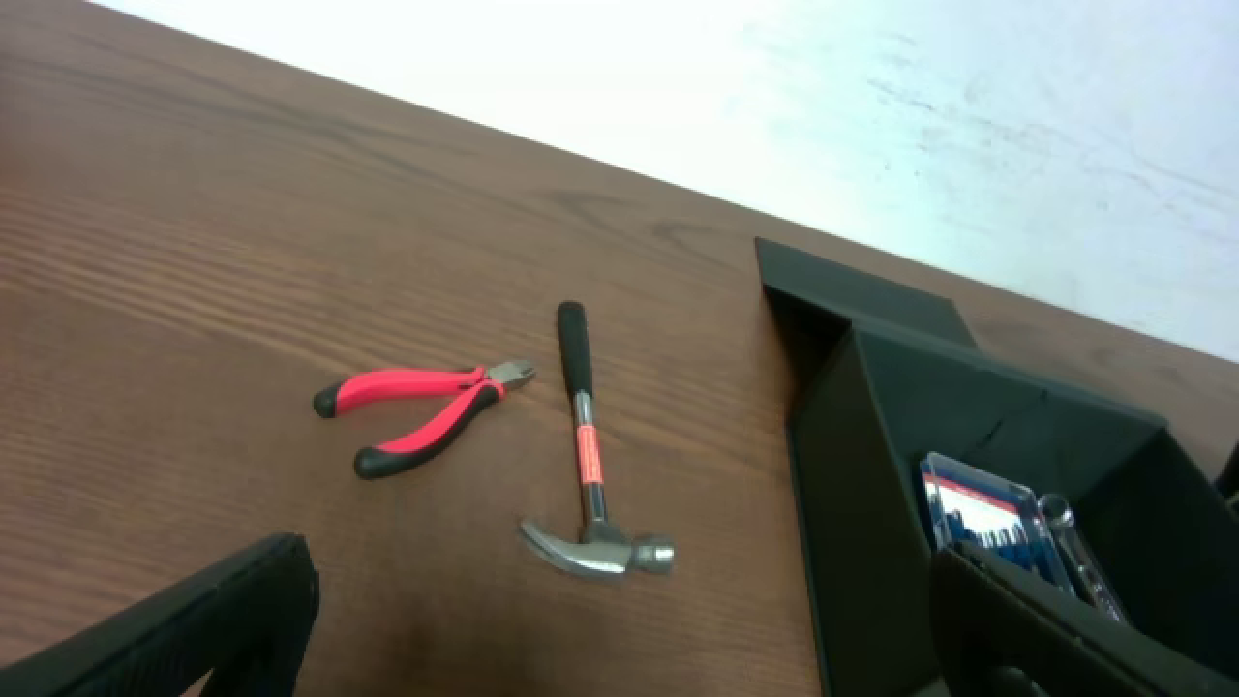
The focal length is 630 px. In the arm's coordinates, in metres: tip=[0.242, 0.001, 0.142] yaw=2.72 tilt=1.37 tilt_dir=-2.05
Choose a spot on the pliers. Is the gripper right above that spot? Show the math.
Pliers: pixel (484, 384)
Spot straight below the gripper: below the image
Offset right in the image ≈ -0.029 m
Offset up in the image ≈ 0.185 m
Image right, in the arm's axes = (cos(yaw), sin(yaw)) = (cos(2.72), sin(2.72)) = (-0.912, 0.409)
Image up, in the arm's axes = (-sin(yaw), cos(yaw)) = (-0.409, -0.912)
Move = offset right × image right + offset up × image up = -0.029 × (-0.912, 0.409) + 0.185 × (-0.409, -0.912) = (-0.049, -0.181) m
Target = tip + move = (0.242, 0.001) + (-0.049, -0.181) = (0.193, -0.180) m
Distance to move = √((-0.049)² + (-0.181)²) = 0.188 m
Lined up (within 0.02 m)? 0.188 ≥ 0.02, so no
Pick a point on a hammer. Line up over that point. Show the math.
Hammer: pixel (601, 558)
Spot straight below the gripper: below the image
Offset right in the image ≈ 0.035 m
Offset up in the image ≈ 0.100 m
Image right, in the arm's axes = (cos(yaw), sin(yaw)) = (cos(2.72), sin(2.72)) = (-0.912, 0.409)
Image up, in the arm's axes = (-sin(yaw), cos(yaw)) = (-0.409, -0.912)
Move = offset right × image right + offset up × image up = 0.035 × (-0.912, 0.409) + 0.100 × (-0.409, -0.912) = (-0.073, -0.077) m
Target = tip + move = (0.242, 0.001) + (-0.073, -0.077) = (0.169, -0.076) m
Distance to move = √((-0.073)² + (-0.077)²) = 0.106 m
Lined up to begin with (within 0.02 m)? 0.106 ≥ 0.02, so no
